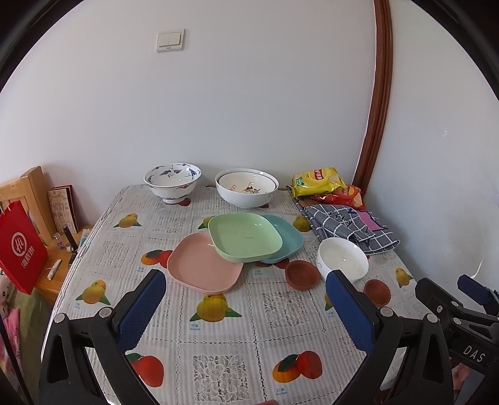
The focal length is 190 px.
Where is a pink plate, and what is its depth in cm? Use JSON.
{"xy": [195, 263], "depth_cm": 37.4}
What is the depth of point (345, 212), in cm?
52.8
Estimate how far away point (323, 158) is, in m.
0.705
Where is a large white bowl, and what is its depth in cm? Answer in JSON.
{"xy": [245, 176], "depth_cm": 65.9}
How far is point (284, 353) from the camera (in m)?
0.243
